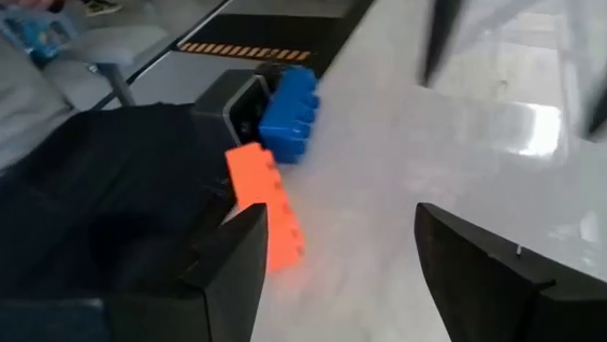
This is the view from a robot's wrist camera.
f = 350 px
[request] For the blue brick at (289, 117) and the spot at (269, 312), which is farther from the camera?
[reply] I think the blue brick at (289, 117).
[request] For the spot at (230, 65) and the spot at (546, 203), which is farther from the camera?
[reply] I think the spot at (230, 65).
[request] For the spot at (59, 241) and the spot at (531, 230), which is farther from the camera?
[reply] I think the spot at (59, 241).
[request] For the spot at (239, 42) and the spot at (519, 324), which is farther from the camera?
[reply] I think the spot at (239, 42).
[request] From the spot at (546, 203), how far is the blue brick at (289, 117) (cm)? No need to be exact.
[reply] The distance is about 15 cm.
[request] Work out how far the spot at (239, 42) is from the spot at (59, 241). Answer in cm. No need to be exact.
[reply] I'd say 201 cm.
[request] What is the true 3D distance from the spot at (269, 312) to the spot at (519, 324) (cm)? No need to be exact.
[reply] Around 13 cm.
